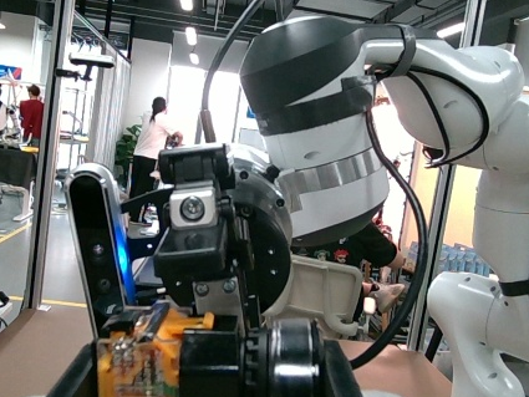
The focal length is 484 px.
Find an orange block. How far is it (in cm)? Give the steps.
Location: (141, 375)
Opposite edges: (98, 353), (178, 380)
Apparent span = sqrt((178 - 98)^2 + (380 - 353)^2) = 84 px
True span ≈ 2.5 cm
Depth = focal length * true span / apparent span = 484 * 2.5 / 84 = 14.4 cm
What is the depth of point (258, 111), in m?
0.418
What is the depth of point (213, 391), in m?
0.134
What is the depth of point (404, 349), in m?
1.518
